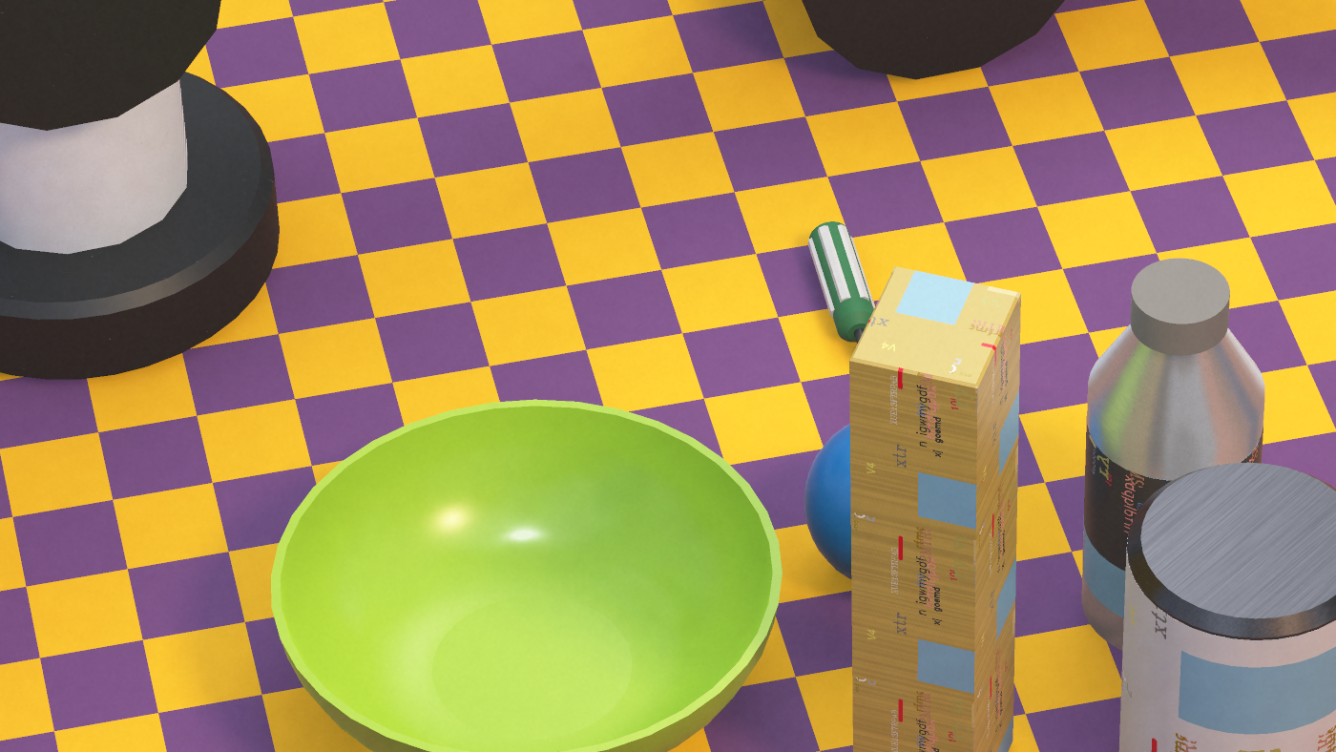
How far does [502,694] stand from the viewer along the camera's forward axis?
1.81 metres

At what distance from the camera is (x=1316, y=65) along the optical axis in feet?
6.67

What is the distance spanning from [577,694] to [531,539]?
66mm

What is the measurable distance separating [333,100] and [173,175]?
11.4 centimetres

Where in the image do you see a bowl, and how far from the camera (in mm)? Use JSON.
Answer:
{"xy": [527, 583], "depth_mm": 1847}

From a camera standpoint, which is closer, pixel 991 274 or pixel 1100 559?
pixel 1100 559

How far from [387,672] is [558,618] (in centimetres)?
5.9

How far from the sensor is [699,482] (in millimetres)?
1835

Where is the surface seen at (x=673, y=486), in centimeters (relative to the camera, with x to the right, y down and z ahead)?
(0.2, 3.5, 184.2)

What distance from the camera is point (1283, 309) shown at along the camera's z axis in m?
1.94

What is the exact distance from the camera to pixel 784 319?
6.371 feet

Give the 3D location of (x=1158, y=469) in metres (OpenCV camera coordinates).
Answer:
(0.151, 0.029, 1.763)

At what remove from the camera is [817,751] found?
179.5 centimetres

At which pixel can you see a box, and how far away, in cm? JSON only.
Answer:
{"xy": [934, 516], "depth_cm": 167.8}

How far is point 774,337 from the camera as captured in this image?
193.5 centimetres

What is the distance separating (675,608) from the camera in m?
1.83

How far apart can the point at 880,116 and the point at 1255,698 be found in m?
0.39

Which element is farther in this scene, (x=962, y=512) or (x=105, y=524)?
(x=105, y=524)
